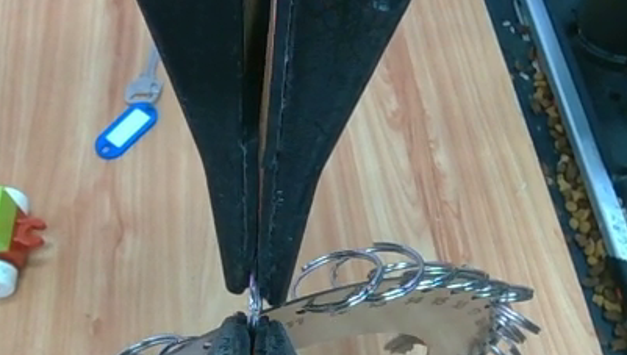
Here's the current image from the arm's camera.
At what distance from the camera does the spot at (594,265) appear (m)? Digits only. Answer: 0.383
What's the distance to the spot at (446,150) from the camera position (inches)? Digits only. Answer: 16.4
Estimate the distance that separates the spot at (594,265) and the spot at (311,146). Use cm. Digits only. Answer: 31.4
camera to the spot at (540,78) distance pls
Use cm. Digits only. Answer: 46.2
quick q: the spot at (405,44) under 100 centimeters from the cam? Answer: yes
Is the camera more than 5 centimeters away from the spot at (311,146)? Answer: yes
